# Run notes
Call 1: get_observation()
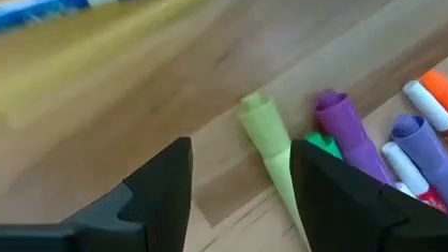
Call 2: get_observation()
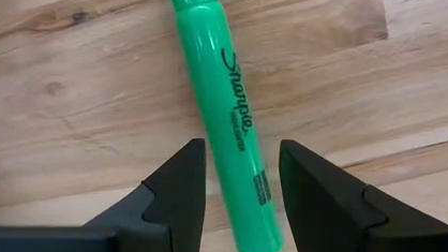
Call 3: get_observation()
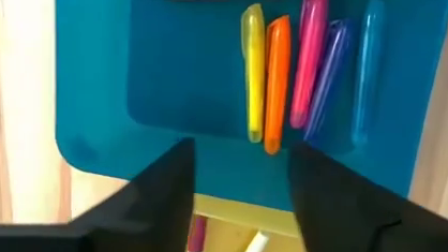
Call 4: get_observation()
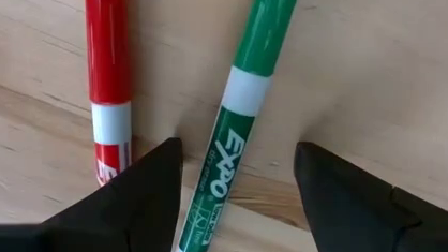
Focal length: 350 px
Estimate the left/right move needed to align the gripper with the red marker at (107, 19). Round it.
Taken left-right from the claw, the red marker at (107, 19) is located 4 centimetres to the left.
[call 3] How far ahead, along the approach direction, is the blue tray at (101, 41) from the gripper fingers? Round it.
The blue tray at (101, 41) lies ahead of the gripper tips, along the gripper axis, by 11 centimetres.
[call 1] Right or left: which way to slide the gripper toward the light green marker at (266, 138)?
To reach the light green marker at (266, 138), the hand has to go right.
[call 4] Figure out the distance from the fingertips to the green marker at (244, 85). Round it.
The distance from the fingertips to the green marker at (244, 85) is 3 centimetres.
